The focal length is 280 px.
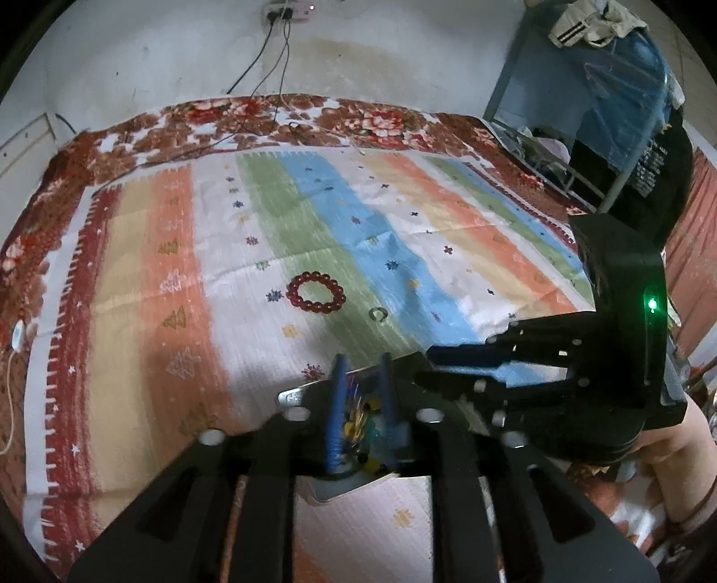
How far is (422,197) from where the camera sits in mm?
629

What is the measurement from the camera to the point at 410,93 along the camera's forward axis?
1.033 metres

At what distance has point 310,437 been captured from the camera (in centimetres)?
7.2

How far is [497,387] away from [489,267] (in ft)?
1.377

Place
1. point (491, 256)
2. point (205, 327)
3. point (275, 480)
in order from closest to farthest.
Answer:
point (275, 480)
point (205, 327)
point (491, 256)

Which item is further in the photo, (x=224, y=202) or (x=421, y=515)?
(x=224, y=202)

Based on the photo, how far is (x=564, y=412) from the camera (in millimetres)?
96

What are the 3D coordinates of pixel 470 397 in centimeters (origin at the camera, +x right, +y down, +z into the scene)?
(5.9, 5.5, 13.6)

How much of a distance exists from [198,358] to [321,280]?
195mm

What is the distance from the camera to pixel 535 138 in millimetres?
1273

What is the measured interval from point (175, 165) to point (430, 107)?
1194mm

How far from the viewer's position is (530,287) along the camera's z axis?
19.33 inches

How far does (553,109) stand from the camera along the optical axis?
1085 mm

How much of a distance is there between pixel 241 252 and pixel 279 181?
9.50 inches

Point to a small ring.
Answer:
(379, 314)

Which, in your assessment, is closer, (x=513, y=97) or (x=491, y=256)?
(x=491, y=256)

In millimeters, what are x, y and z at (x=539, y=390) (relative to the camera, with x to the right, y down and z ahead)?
(90, 48, 114)

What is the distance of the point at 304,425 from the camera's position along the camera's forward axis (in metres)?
0.073

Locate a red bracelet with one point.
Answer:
(317, 292)
